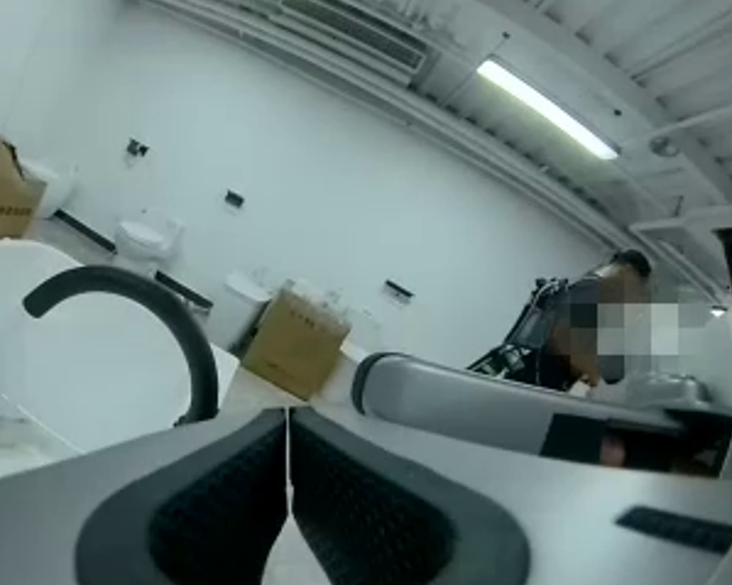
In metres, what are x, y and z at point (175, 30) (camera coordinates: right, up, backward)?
(-1.875, 2.682, -2.848)

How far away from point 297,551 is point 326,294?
1796 millimetres

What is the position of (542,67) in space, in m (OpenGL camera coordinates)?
(1.353, 1.558, -2.344)

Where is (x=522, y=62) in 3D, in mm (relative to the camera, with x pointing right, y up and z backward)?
(1227, 1623, -2384)

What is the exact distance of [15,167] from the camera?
1561 millimetres

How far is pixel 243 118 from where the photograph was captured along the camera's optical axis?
3121 millimetres

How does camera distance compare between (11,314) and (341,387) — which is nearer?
(11,314)

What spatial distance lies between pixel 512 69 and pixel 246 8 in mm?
2394

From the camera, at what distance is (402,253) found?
3560 mm

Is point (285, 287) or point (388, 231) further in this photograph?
point (388, 231)

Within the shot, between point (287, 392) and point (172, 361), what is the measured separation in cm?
172.6

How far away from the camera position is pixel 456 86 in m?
3.093

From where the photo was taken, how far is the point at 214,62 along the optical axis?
298.5 centimetres

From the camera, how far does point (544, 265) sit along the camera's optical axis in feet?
12.669

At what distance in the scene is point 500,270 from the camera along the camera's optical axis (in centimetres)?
376.7

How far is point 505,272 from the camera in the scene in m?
3.781

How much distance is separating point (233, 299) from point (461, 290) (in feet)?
7.258

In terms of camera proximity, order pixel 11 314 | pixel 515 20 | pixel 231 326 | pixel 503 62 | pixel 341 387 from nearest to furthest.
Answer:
pixel 11 314 → pixel 515 20 → pixel 503 62 → pixel 231 326 → pixel 341 387

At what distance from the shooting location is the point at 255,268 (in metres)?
3.323

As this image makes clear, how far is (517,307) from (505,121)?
184.3 cm

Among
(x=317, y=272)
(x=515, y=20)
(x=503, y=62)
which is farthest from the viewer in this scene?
(x=317, y=272)

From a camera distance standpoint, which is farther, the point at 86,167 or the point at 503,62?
the point at 86,167

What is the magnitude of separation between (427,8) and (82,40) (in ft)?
10.808
